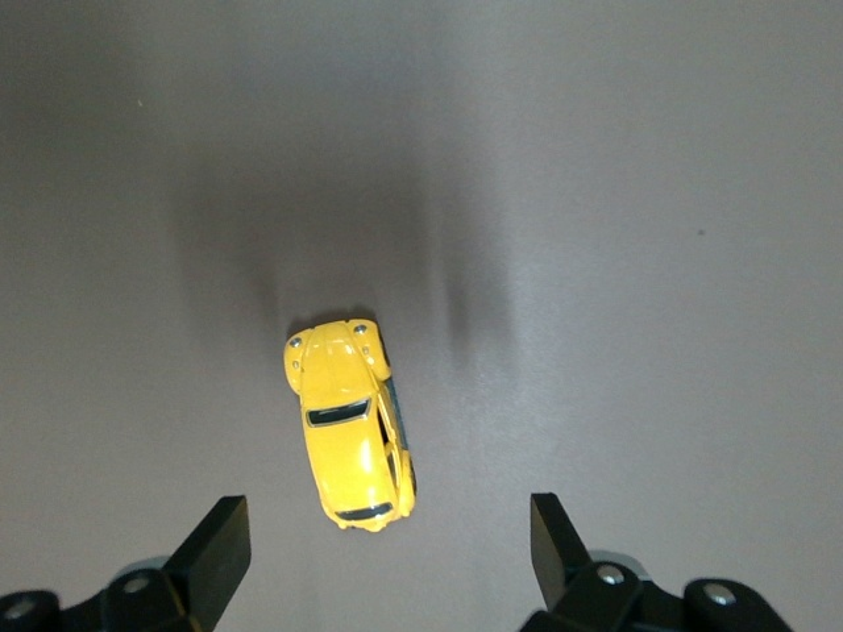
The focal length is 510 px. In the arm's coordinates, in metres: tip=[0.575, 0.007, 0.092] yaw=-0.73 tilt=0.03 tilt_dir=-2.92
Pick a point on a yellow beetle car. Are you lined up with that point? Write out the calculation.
Yellow beetle car: pixel (337, 371)
Going straight down, the gripper lands at: (404, 412)
Gap right in the picture ≈ -0.026 m
Gap up in the picture ≈ 0.029 m
Picture right, in the arm's axes = (cos(yaw), sin(yaw)) = (cos(-0.73), sin(-0.73)) = (0.745, -0.667)
Picture up, in the arm's axes = (-sin(yaw), cos(yaw)) = (0.667, 0.745)
Move = gap right × picture right + gap up × picture up = -0.026 × (0.745, -0.667) + 0.029 × (0.667, 0.745) = (0.000, 0.039) m
Goal = tip + move = (0.575, 0.007) + (0.000, 0.039) = (0.575, 0.046) m
Distance to move = √(0.000² + 0.039²) = 0.039 m
Lined up (within 0.02 m)? 0.039 ≥ 0.02, so no
